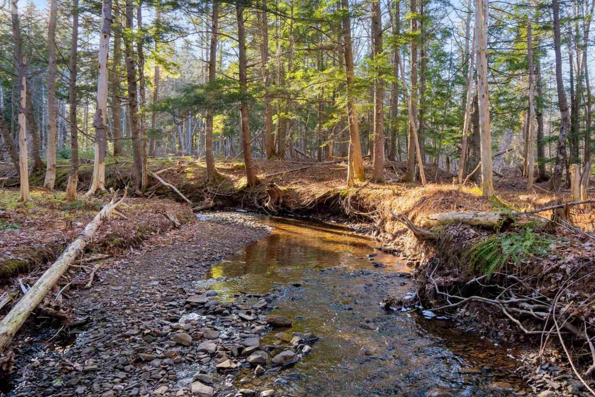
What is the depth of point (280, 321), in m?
5.359
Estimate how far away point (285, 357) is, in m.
4.363
